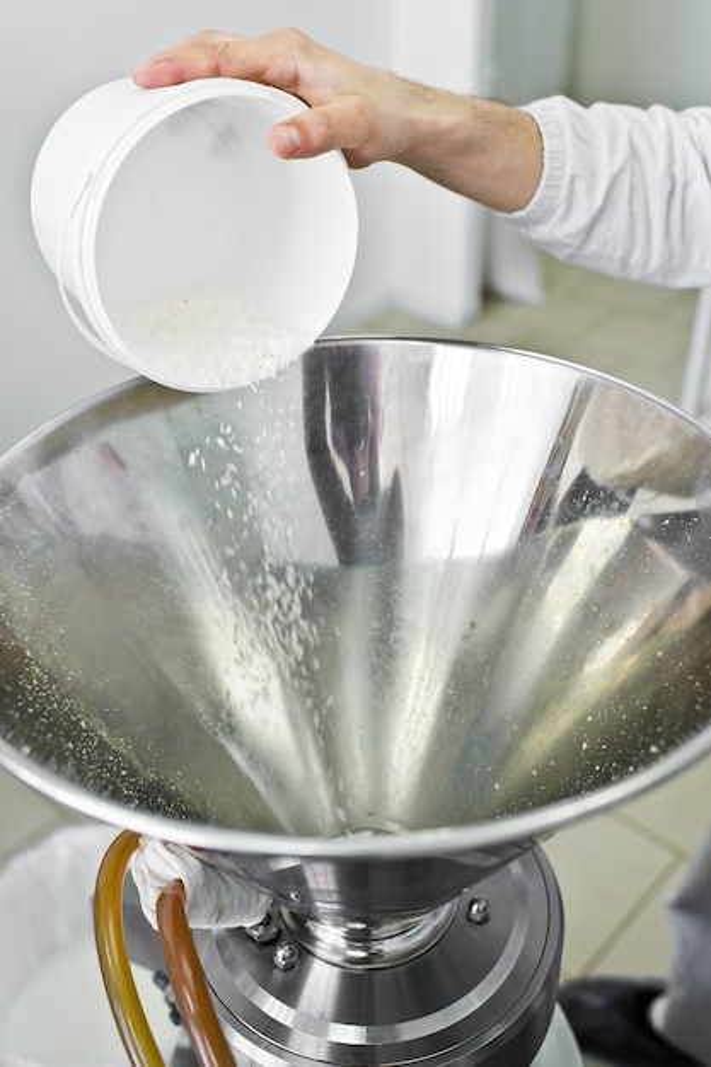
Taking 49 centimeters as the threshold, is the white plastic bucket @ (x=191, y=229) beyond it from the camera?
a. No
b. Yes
b
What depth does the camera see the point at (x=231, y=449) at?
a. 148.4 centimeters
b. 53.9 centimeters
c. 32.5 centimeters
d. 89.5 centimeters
d
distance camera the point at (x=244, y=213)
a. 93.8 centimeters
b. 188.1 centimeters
a
